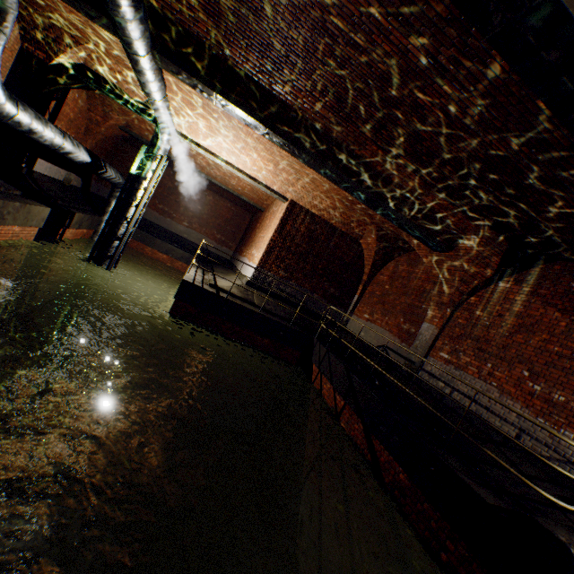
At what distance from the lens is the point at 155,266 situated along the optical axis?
18016mm

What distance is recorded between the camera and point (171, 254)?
18078 millimetres

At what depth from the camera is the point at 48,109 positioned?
35.2 ft

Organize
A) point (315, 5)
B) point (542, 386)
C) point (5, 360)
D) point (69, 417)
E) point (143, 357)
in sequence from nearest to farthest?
1. point (315, 5)
2. point (542, 386)
3. point (69, 417)
4. point (5, 360)
5. point (143, 357)

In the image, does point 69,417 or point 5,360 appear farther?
point 5,360

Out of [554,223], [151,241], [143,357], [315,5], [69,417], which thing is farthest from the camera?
[151,241]

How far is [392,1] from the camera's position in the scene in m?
2.99

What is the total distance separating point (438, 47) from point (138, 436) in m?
10.9

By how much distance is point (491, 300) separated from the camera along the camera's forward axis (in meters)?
7.75

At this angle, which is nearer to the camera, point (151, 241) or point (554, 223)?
point (554, 223)

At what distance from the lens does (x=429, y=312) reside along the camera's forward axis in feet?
29.9

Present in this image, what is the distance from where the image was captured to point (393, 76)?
407cm

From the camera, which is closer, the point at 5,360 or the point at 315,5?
the point at 315,5

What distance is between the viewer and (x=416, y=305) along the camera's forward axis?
10.0 m

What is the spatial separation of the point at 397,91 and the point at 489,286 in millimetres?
6157

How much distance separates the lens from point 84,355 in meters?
11.7

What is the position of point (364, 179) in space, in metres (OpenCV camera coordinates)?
(1.89, -2.61, 7.00)

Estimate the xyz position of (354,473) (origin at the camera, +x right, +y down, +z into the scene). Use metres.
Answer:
(1.50, 4.15, 6.37)

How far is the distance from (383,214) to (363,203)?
0.66 m

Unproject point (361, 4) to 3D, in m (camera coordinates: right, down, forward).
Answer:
(0.85, -3.19, 3.24)

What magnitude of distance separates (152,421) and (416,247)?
1029 cm

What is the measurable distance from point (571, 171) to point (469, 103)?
5.55 feet

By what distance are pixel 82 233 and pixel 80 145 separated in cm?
526
